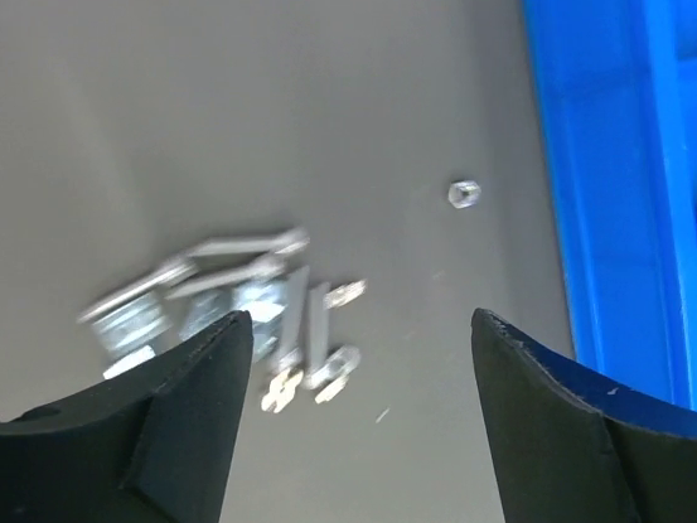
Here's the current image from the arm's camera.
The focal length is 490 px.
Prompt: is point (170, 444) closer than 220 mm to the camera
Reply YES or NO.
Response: YES

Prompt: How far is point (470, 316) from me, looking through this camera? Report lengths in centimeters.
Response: Roughly 26 cm.

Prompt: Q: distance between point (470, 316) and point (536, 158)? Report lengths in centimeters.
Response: About 9 cm, straight-line.

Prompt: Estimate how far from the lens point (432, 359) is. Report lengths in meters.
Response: Point (432, 359) sits about 0.26 m away.

